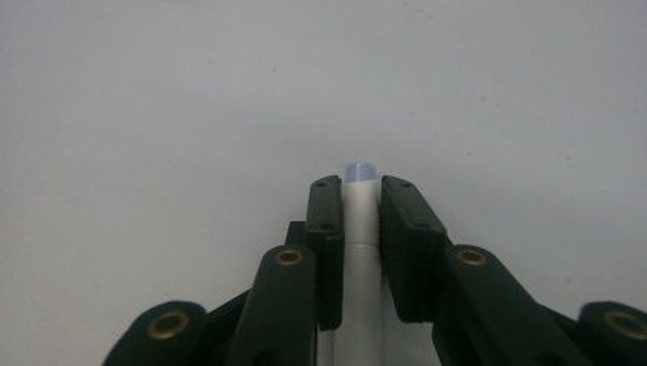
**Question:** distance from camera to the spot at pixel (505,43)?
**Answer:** 150 mm

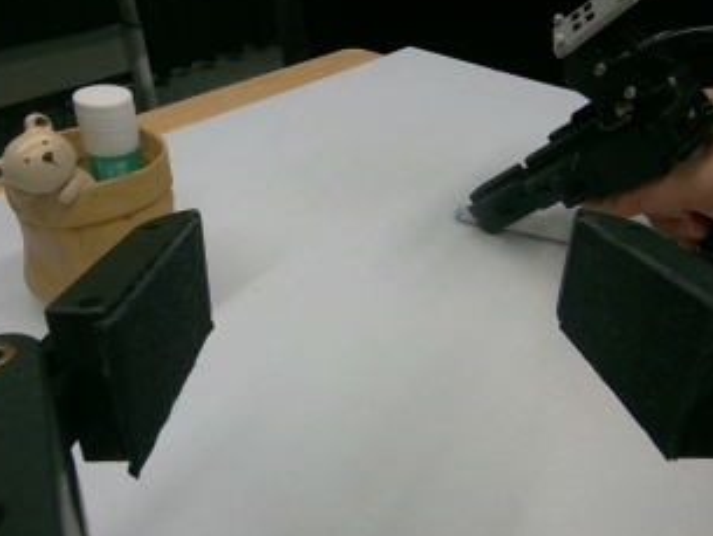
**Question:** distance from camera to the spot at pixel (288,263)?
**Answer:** 311 mm

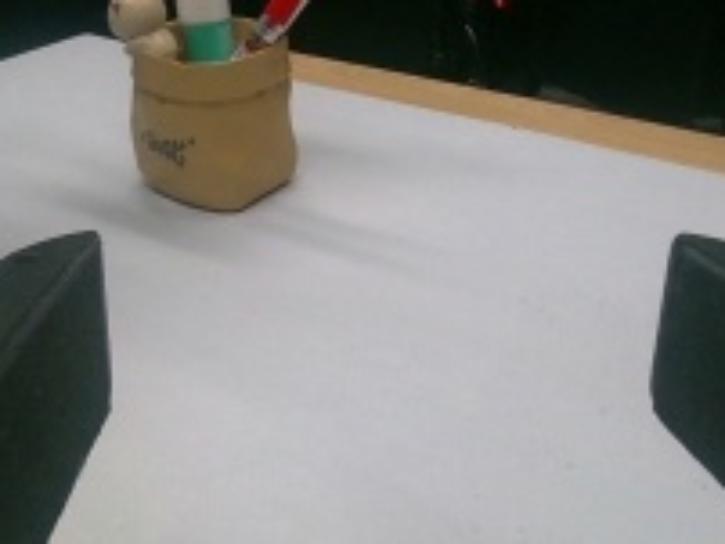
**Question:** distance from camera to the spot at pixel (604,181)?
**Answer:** 405 mm

